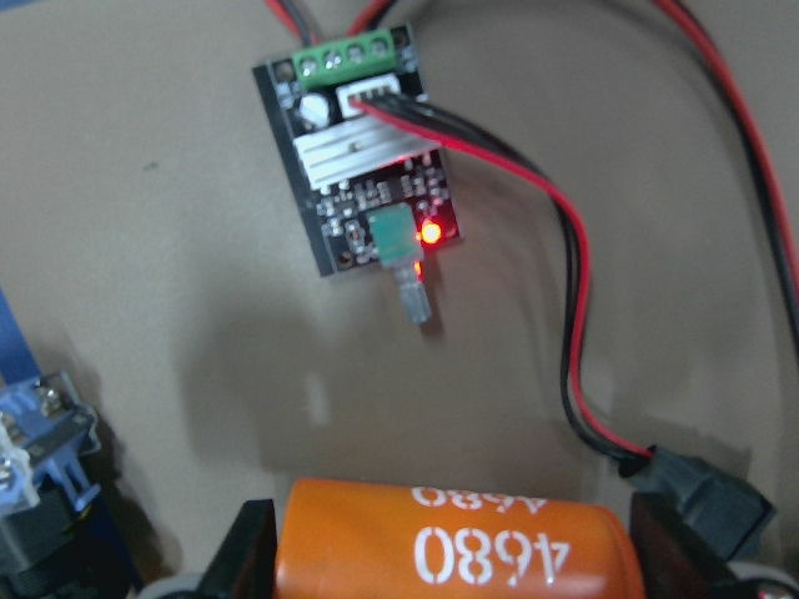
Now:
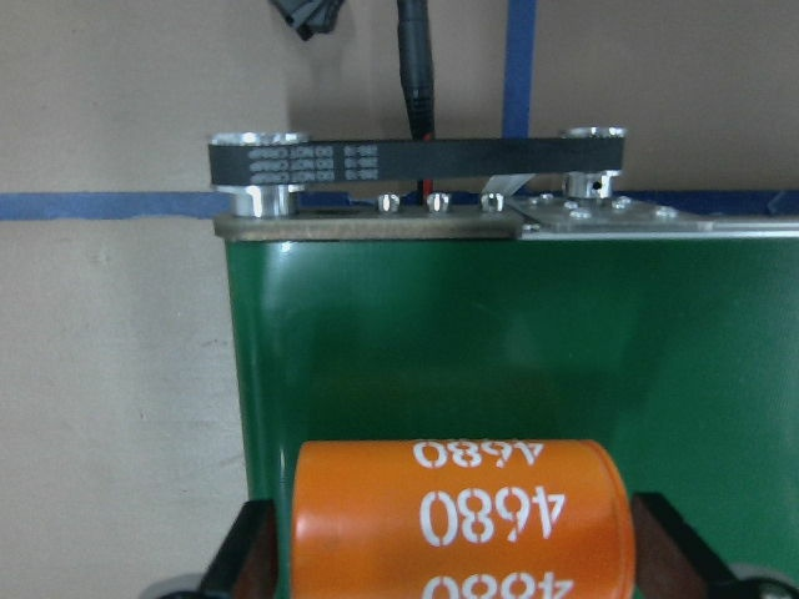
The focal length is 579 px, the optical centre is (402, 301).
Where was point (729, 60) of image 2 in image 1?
out of view
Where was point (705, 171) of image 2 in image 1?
out of view
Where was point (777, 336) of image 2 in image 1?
out of view
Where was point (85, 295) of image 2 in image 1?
out of view
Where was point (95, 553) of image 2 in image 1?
out of view
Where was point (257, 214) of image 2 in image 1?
out of view
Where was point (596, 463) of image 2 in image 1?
moved
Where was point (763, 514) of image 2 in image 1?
out of view
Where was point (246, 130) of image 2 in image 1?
out of view
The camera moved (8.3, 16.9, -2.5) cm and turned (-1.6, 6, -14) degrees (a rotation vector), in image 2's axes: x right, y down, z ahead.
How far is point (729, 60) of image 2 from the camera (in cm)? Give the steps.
In image 1: out of view, so can't triangulate
Depth ≈ 21.1 cm
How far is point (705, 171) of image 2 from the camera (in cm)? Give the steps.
In image 1: out of view, so can't triangulate
Depth ≈ 22.3 cm
